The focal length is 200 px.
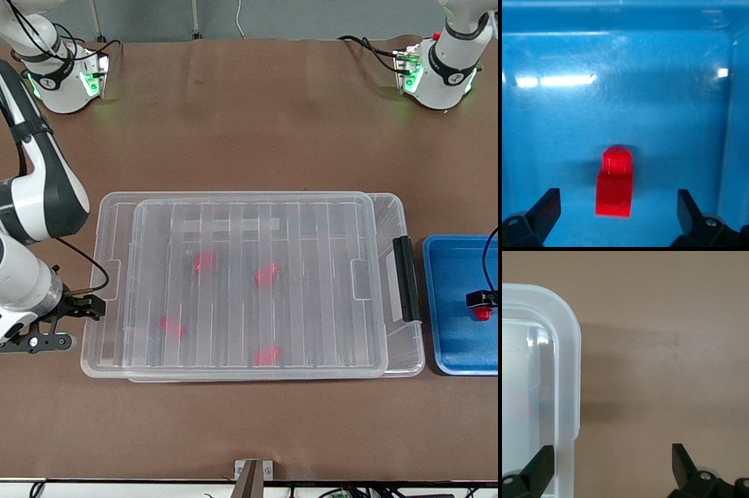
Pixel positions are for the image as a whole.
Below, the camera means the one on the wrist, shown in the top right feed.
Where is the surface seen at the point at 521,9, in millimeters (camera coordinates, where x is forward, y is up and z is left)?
(151, 85, 77)

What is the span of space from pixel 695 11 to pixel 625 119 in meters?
0.103

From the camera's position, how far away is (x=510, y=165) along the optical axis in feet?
0.654

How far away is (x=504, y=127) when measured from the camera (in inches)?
7.57

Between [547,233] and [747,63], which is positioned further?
[747,63]

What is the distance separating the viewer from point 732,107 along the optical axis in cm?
17.8

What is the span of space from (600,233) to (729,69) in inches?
8.24

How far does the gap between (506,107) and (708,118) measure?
7.43 inches

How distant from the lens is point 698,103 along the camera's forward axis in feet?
0.596

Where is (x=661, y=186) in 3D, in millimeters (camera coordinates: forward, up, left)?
(199, -64, -37)

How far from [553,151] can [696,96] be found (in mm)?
146

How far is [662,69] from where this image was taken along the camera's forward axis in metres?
0.177

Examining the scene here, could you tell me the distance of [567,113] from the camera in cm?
18.8

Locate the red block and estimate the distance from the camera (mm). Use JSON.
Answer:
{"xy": [616, 181], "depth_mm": 165}

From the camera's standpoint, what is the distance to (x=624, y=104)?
0.184 meters

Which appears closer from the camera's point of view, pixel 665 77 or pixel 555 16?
pixel 555 16

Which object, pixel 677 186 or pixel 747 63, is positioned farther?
pixel 677 186

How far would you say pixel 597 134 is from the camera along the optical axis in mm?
191
